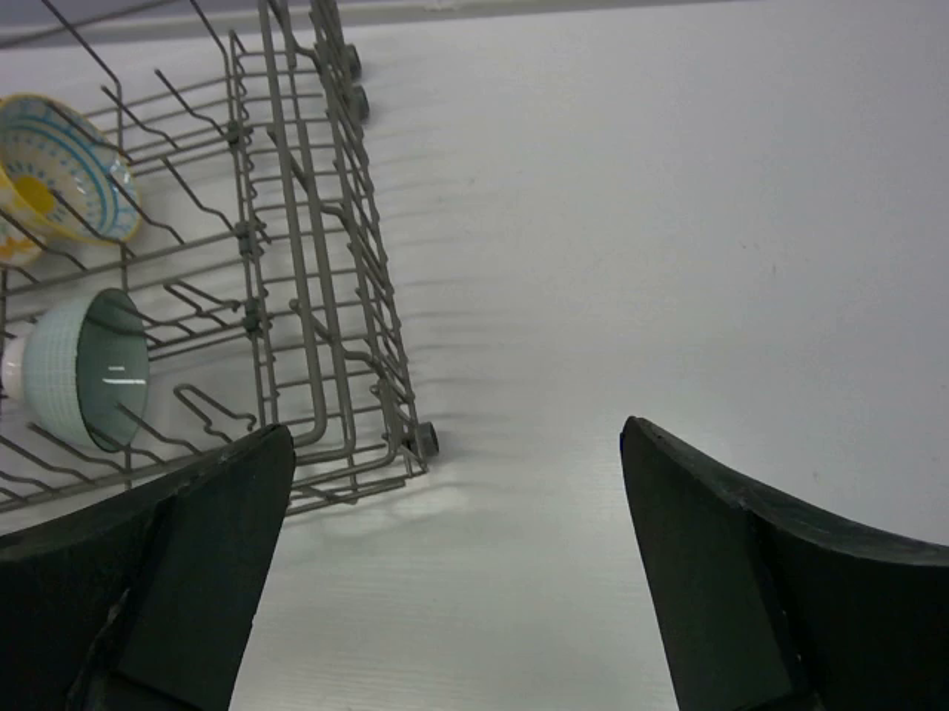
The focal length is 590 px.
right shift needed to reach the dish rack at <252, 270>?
no
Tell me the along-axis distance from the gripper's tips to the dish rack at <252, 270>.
~29.1 cm
